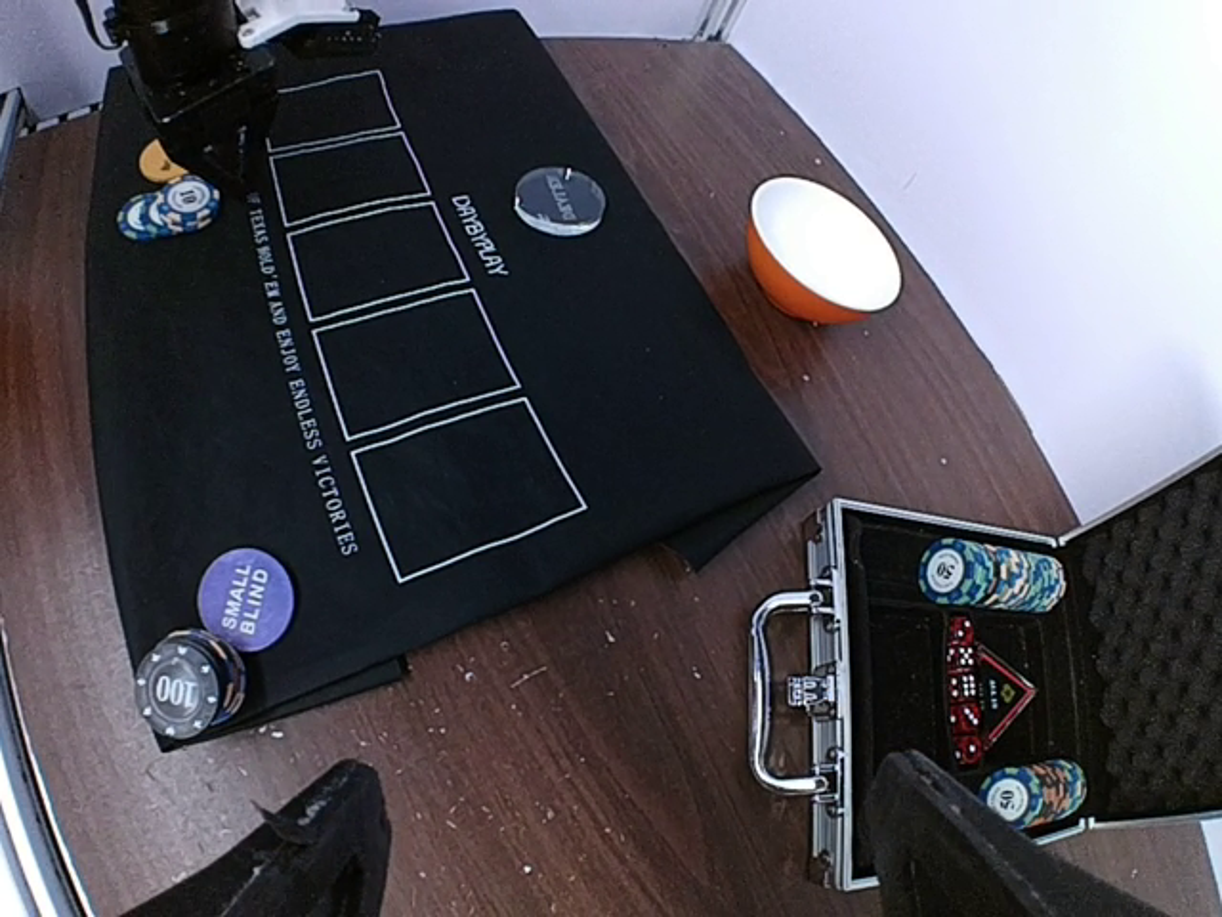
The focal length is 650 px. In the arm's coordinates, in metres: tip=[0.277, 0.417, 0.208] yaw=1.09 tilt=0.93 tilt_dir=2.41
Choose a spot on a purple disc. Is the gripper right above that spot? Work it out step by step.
Purple disc: at (249, 602)
Where the gripper would land: (490, 779)
Error right in the picture: about -0.113 m
Error up in the picture: about 0.065 m
Picture right, in the arm's axes = (cos(yaw), sin(yaw)) = (cos(1.09), sin(1.09)) = (0.462, 0.887)
Picture up, in the arm's axes = (-sin(yaw), cos(yaw)) = (-0.887, 0.462)
Move = error right * picture right + error up * picture up = -0.113 * (0.462, 0.887) + 0.065 * (-0.887, 0.462) = (-0.110, -0.070) m
Goal = tip + move = (0.277, 0.417) + (-0.110, -0.070) = (0.167, 0.347) m
Length of the move = sqrt((-0.110)^2 + (-0.070)^2) = 0.130 m
Lined up (within 0.02 m)? 0.130 >= 0.02, so no
